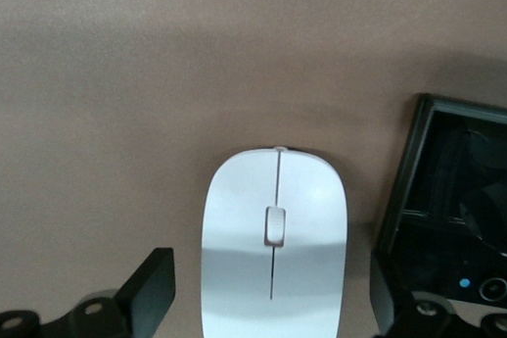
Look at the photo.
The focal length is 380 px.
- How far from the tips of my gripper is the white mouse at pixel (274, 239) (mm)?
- 30 millimetres
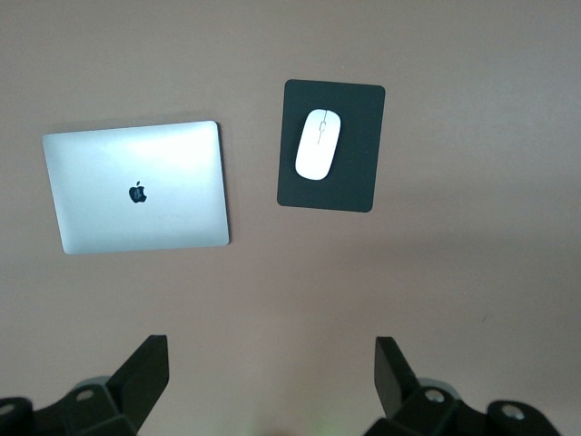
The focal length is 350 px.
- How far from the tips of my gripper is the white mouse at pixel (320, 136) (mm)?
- 449 millimetres
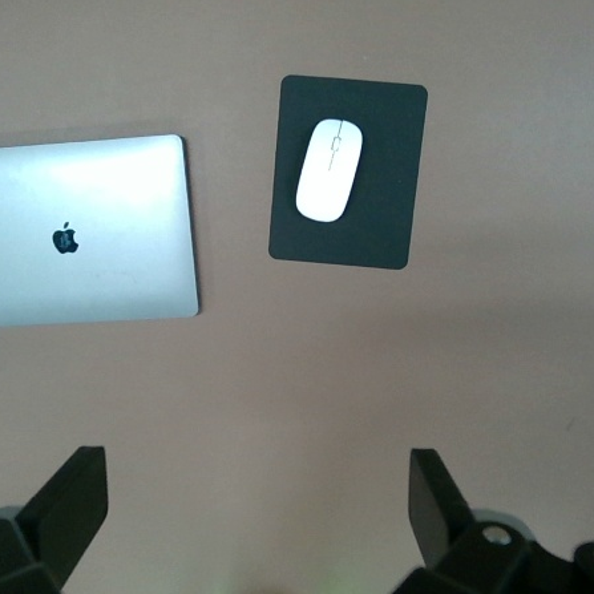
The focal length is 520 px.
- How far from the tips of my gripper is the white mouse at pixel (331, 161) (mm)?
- 450 millimetres
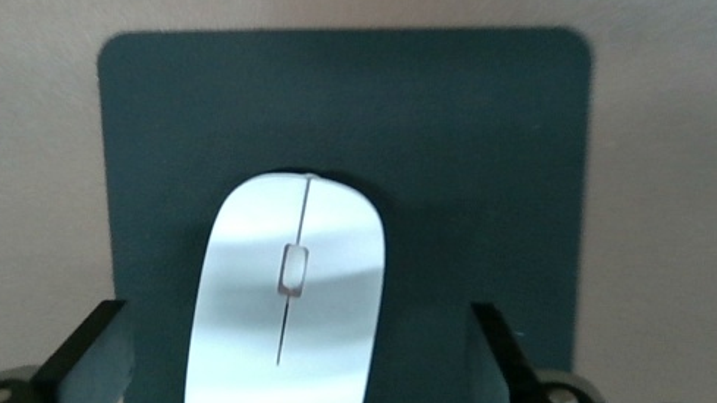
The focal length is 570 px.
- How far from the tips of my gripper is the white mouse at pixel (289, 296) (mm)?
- 15 millimetres
